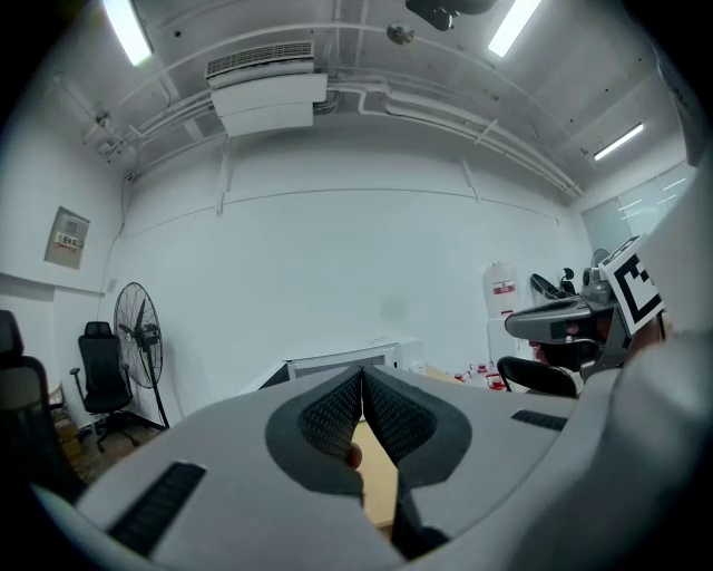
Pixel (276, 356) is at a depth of 102 centimeters.
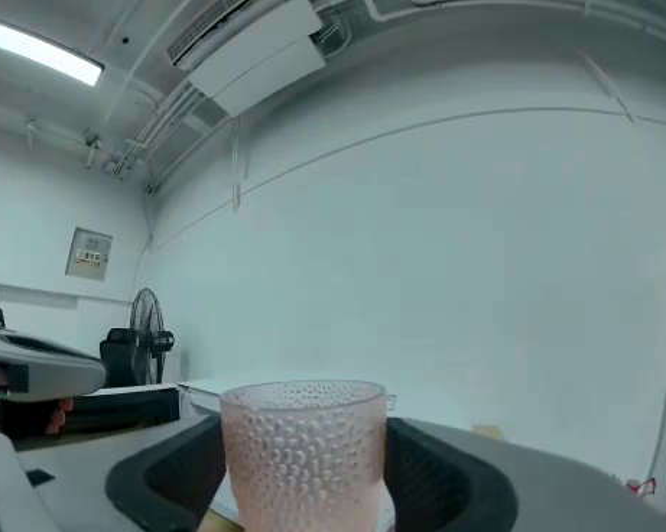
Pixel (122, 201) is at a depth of 179 centimeters.
